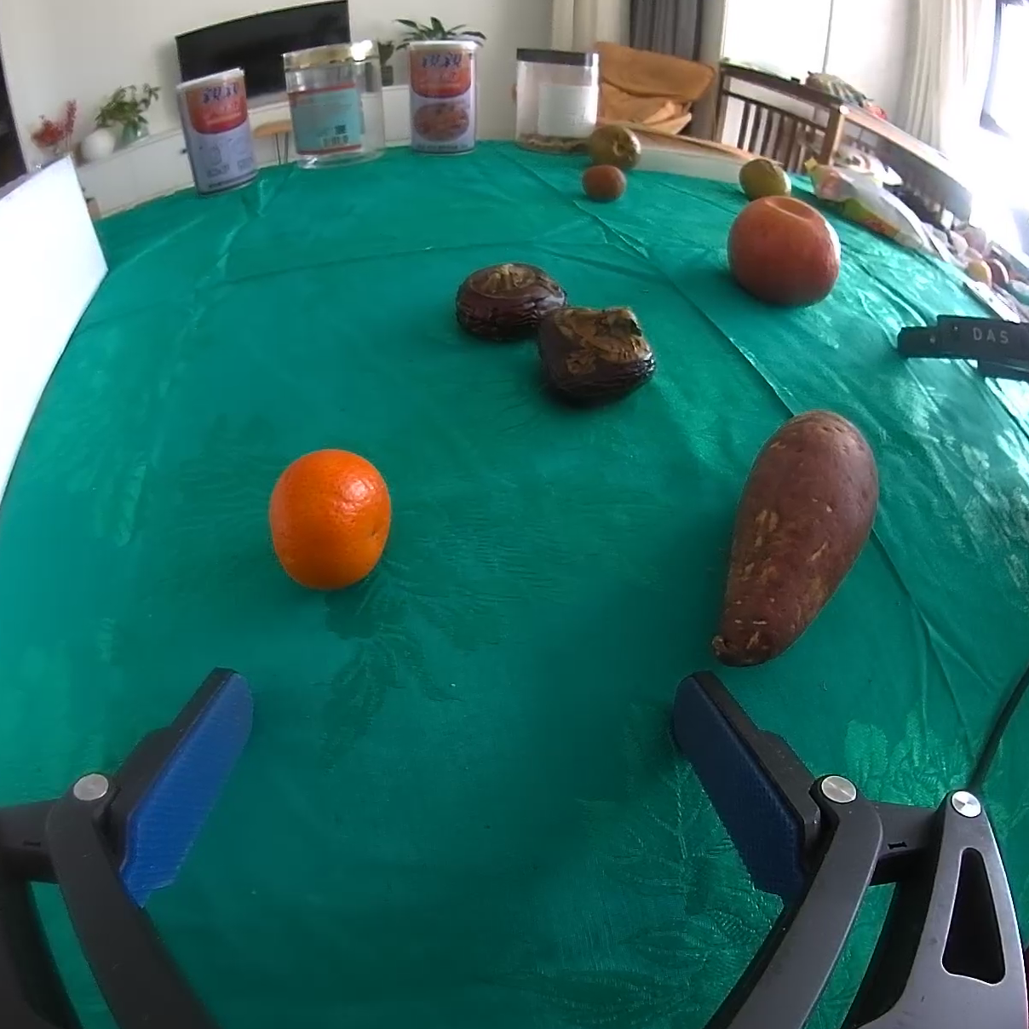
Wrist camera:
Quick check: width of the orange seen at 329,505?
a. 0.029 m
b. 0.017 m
a.
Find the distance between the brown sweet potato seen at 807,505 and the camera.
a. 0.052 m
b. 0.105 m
b.
